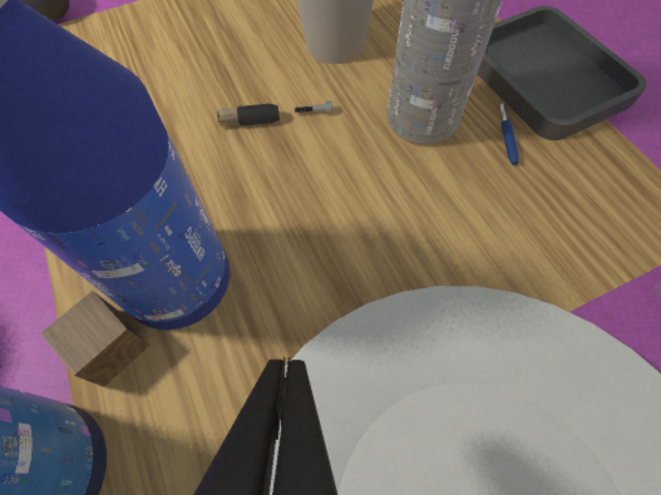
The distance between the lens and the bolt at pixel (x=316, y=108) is 33cm.
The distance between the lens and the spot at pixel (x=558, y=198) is 30cm.
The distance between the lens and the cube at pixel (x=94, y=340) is 22cm.
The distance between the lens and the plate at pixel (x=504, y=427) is 23cm.
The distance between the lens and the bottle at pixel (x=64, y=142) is 13cm.
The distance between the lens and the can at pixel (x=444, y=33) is 24cm.
